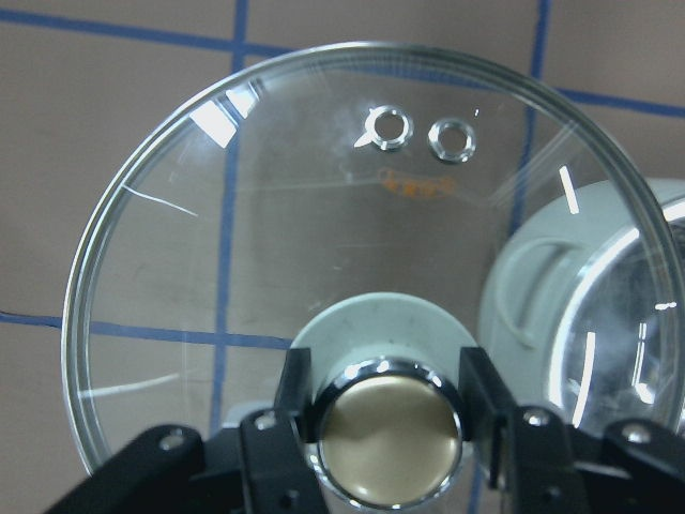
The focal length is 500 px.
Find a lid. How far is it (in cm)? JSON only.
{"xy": [338, 197], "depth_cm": 38.3}
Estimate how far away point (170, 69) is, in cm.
41.4
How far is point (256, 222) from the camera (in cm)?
39.9
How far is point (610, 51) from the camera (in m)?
0.44
